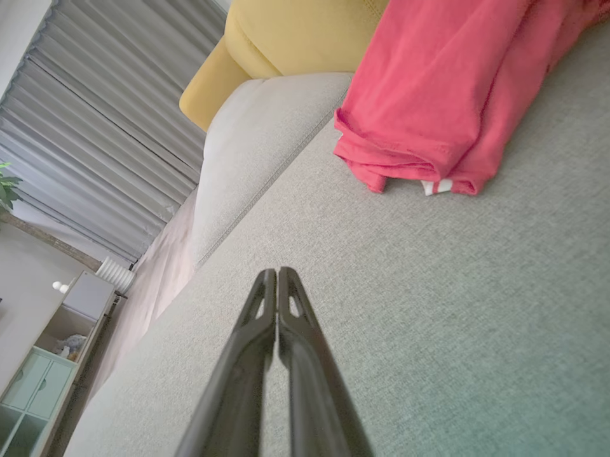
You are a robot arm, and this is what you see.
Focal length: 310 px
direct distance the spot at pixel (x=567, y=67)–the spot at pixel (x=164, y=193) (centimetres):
400.1
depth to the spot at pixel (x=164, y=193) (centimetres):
371.6
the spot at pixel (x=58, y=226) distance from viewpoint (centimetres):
350.6
